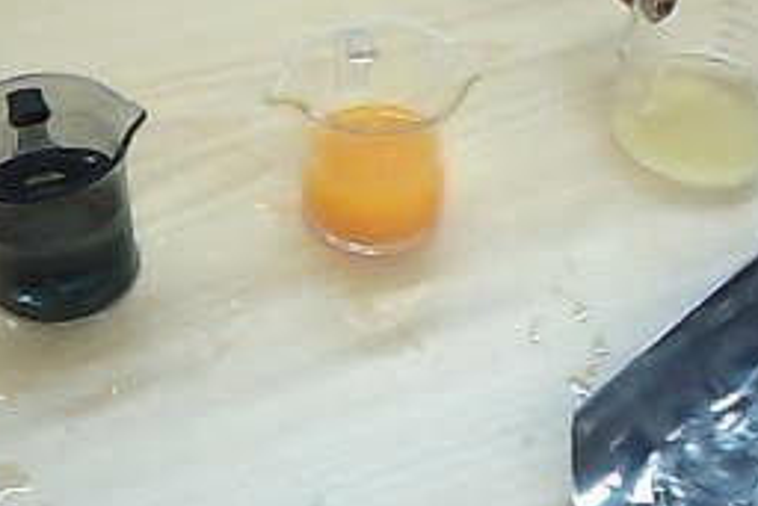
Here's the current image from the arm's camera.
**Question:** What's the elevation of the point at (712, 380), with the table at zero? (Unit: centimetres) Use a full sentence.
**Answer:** Measured up from the table, the point at (712, 380) is at 2.0 centimeters.

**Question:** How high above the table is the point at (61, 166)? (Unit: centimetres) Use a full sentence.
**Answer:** Measured up from the table, the point at (61, 166) is at 5.3 centimeters.

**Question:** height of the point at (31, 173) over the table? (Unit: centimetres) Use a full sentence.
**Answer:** The point at (31, 173) is 5.3 centimeters above the table.

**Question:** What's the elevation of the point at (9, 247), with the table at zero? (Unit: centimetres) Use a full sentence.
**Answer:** Measured up from the table, the point at (9, 247) is at 3.4 centimeters.

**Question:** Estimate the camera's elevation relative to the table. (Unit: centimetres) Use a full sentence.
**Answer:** The camera is 33.9 centimeters above the table.

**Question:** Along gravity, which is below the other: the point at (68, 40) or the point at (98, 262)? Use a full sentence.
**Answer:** Of the point at (68, 40) and the point at (98, 262), the point at (68, 40) is lower.

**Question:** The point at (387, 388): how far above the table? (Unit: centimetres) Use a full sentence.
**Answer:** Relative to the table, the height of the point at (387, 388) is 0.0 centimeters.

